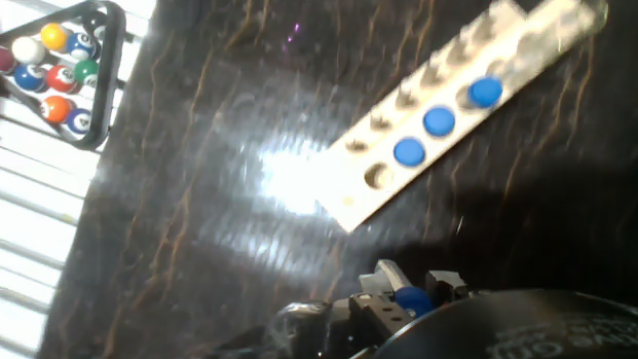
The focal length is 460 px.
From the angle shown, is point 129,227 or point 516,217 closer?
point 516,217

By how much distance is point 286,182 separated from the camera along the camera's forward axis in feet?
1.394

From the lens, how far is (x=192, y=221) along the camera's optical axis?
431mm

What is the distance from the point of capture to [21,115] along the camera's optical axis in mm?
451

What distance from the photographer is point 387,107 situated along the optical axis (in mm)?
404

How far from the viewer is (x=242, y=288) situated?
426mm

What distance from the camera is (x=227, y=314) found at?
42.6cm

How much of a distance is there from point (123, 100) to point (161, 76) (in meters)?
0.042

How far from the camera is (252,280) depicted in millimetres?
425

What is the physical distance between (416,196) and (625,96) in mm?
201

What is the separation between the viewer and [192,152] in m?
0.433

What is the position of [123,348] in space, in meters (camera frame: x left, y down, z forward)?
(0.180, 0.156, 0.435)

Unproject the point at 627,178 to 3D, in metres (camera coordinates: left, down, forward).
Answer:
(-0.267, -0.001, 0.400)

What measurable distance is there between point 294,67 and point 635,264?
0.346m

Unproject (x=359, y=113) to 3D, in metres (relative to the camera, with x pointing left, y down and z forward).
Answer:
(-0.036, -0.060, 0.421)

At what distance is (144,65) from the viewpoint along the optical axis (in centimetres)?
44.0

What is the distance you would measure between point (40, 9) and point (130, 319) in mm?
306

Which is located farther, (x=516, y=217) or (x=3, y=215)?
(x=3, y=215)

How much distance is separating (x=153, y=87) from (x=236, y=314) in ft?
0.731

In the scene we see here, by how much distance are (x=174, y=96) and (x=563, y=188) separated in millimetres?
360
